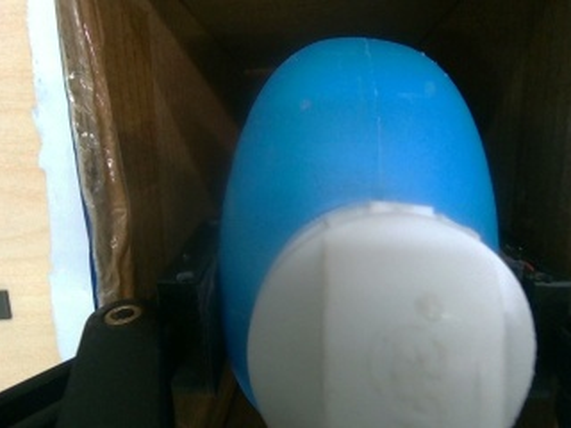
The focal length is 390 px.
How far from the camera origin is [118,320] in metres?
0.068

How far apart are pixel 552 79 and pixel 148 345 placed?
0.097 meters

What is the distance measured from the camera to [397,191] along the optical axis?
0.211ft

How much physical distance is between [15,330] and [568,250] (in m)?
0.320

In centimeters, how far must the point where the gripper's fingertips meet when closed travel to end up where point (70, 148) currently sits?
19.4

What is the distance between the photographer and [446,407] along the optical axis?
0.167ft

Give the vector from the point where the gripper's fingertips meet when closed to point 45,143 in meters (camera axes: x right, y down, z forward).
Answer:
(-0.159, -0.049, 0.124)

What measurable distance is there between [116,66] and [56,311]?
239mm

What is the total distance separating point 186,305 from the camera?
0.070 m

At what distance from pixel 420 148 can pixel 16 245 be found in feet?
0.928

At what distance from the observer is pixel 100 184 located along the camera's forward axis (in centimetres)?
6.4

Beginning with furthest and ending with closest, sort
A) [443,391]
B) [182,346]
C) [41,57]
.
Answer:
[41,57], [182,346], [443,391]

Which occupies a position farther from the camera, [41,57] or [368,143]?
[41,57]

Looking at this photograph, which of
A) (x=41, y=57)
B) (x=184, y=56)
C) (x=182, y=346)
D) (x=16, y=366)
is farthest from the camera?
(x=16, y=366)

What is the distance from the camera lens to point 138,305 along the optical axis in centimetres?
7.0

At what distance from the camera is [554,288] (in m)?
0.065

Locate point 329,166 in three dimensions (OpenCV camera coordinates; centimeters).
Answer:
(0.8, -0.8, 6.6)

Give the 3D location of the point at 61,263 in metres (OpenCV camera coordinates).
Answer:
(-0.138, 0.030, 0.245)

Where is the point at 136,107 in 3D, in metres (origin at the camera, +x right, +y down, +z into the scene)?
(-0.027, -0.019, 0.071)

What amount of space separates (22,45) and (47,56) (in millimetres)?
32

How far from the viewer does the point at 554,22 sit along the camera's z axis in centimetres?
7.9

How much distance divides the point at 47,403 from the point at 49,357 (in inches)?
9.68

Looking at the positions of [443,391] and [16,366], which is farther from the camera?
[16,366]

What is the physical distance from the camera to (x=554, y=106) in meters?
0.081

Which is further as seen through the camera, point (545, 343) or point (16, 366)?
point (16, 366)

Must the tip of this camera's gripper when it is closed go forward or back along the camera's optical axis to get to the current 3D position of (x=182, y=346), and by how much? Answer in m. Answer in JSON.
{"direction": "back", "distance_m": 0.040}

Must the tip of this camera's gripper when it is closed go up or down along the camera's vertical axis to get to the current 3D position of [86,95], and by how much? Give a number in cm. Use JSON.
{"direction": "up", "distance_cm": 2.5}
